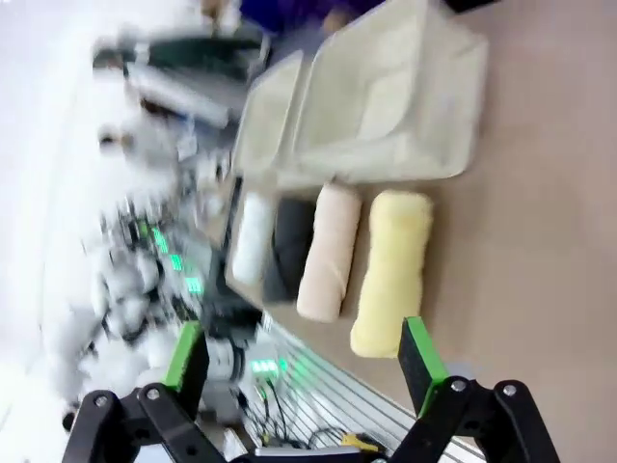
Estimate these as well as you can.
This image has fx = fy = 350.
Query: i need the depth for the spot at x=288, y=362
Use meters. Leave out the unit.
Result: 0.980
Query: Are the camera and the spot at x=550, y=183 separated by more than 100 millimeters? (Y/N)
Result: Y
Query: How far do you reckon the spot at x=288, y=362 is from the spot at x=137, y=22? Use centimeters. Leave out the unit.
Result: 545.0
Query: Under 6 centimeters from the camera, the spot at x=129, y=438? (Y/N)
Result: N
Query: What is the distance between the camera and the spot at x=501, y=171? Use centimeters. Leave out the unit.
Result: 36.8
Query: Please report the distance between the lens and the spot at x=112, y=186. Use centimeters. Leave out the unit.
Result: 407.8
